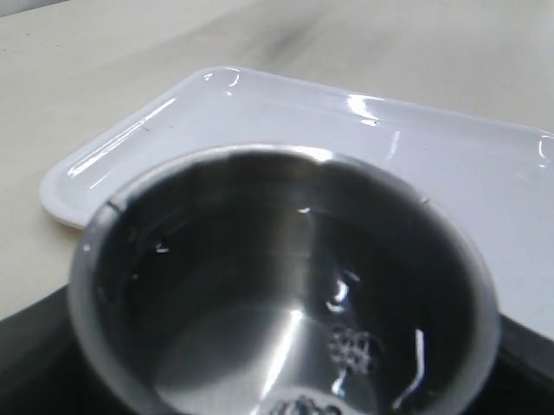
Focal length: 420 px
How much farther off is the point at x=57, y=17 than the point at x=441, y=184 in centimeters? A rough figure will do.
The gap is 19 centimeters.
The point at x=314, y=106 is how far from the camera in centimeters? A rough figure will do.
It's about 30 centimeters away.
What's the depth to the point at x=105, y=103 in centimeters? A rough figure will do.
Around 28 centimeters.
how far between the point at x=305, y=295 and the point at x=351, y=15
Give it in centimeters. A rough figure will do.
Estimated: 48 centimeters.
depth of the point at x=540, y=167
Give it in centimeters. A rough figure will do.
Looks like 25 centimeters.
